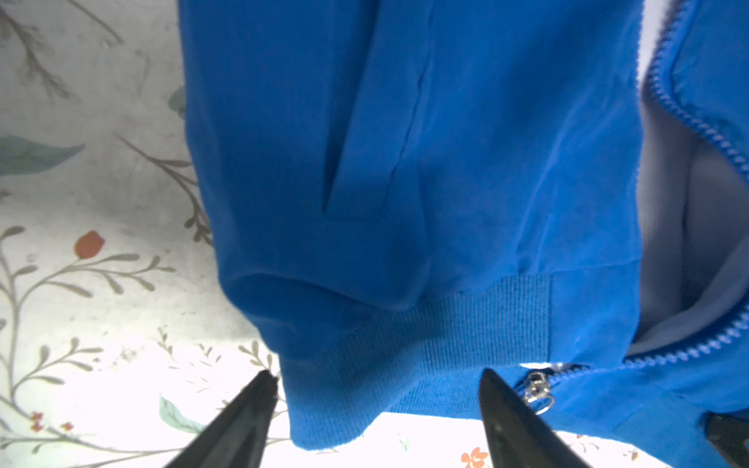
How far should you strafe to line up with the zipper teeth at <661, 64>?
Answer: Around 0.126 meters to the right.
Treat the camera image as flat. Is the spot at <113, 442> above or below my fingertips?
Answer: In the camera image, the spot at <113, 442> is below the fingertips.
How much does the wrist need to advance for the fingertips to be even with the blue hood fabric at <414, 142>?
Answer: 0.026 meters more.
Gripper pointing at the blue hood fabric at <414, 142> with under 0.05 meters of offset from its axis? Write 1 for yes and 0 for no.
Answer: 0
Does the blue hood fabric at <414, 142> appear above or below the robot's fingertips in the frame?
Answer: In the frame, the blue hood fabric at <414, 142> is above the robot's fingertips.
